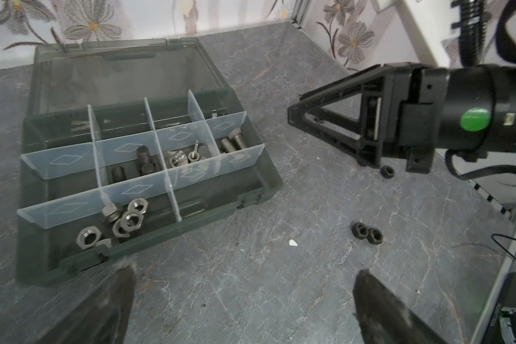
Prompt: Pushing the black nut seen at (359, 229) over toward the silver nut seen at (89, 235): right or left, camera view?
Response: left

Prompt: Suppose the black nut seen at (359, 229) slid a tiny bit right within the picture. Would its on-screen distance from the silver nut seen at (89, 235) grow?
Response: yes

